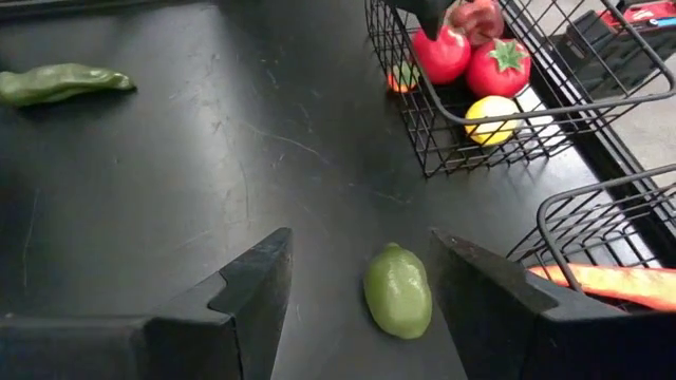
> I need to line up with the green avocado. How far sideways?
0.038 metres to the right.
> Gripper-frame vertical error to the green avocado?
0.115 metres down.
